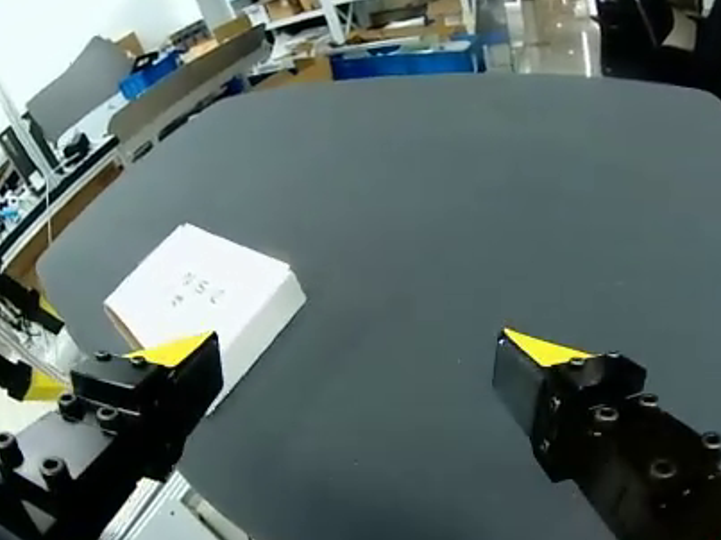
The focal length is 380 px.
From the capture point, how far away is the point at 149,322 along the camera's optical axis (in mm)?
310

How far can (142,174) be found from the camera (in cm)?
71.9

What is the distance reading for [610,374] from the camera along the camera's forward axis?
71mm

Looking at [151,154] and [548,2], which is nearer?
[151,154]

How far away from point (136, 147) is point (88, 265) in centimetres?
158.1

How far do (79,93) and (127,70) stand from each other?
479 mm

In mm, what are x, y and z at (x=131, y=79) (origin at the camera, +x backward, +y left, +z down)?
(-1850, 1478, -1146)

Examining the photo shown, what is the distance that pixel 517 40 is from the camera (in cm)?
213.6

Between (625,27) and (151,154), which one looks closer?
(151,154)

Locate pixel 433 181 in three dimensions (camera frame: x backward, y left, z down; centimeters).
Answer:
(-40.4, -8.1, -9.7)

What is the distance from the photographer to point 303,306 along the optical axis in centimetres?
33.6

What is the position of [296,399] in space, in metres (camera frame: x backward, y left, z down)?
(-0.273, 0.048, 0.100)

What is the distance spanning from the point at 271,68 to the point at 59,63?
1.941 metres

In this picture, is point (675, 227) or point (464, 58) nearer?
point (675, 227)

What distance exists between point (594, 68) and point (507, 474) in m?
2.667

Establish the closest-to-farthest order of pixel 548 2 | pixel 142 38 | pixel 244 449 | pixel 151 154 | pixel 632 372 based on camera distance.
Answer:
1. pixel 632 372
2. pixel 244 449
3. pixel 151 154
4. pixel 142 38
5. pixel 548 2

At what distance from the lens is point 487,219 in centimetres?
34.1

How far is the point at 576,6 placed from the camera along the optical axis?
289.9 centimetres

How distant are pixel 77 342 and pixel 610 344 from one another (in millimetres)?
566

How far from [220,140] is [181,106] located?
1.593m

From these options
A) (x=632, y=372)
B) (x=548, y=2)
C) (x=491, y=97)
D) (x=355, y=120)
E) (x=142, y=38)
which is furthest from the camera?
(x=548, y=2)

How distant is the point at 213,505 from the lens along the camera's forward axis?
223 mm

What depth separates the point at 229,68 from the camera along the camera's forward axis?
2112 millimetres
